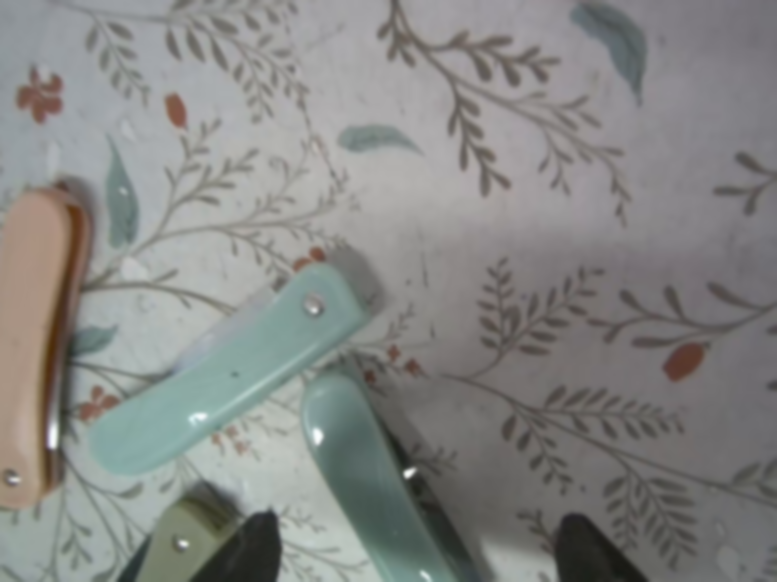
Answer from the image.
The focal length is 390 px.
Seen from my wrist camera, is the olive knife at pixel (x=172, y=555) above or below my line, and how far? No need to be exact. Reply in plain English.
I'd say 3 cm down.
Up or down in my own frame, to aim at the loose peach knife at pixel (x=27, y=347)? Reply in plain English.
In the picture, up.
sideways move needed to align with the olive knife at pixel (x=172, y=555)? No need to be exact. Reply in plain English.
Something like 8 cm left.
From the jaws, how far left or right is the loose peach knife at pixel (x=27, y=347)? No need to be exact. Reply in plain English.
Estimate: 12 cm left.
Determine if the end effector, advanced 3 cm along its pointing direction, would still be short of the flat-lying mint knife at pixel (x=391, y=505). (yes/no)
No.
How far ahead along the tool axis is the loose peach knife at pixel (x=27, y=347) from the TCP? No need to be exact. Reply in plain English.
About 4 cm, forward only.
